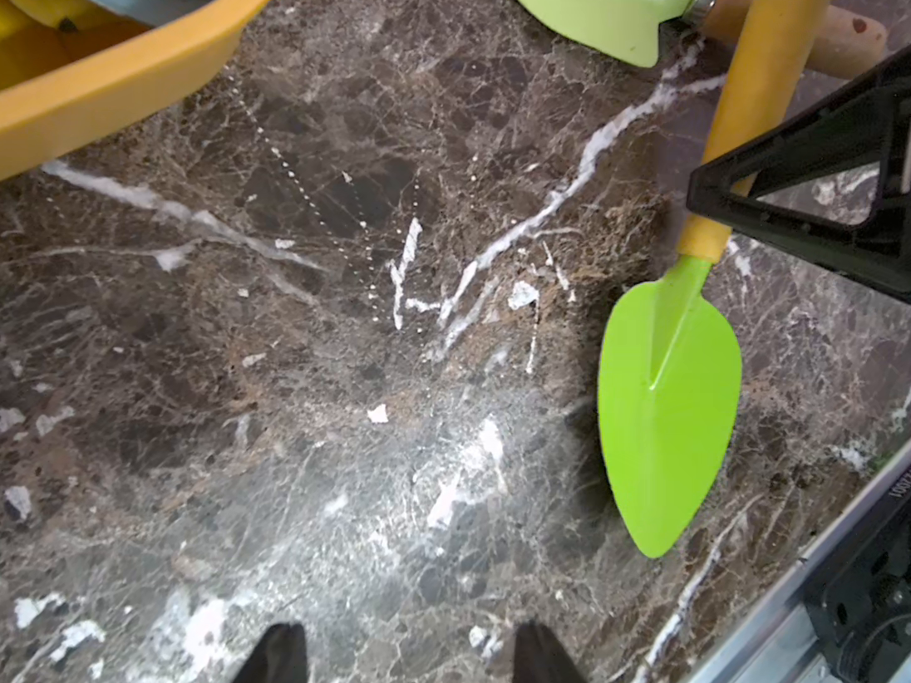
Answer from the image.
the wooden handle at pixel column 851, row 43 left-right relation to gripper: Right.
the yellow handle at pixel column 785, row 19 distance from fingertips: 23.9 cm.
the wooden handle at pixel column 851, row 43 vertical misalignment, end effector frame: Up: 8.5 cm.
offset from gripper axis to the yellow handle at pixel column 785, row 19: Right: 13.9 cm, up: 9.3 cm.
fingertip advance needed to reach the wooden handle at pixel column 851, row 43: 20.0 cm.
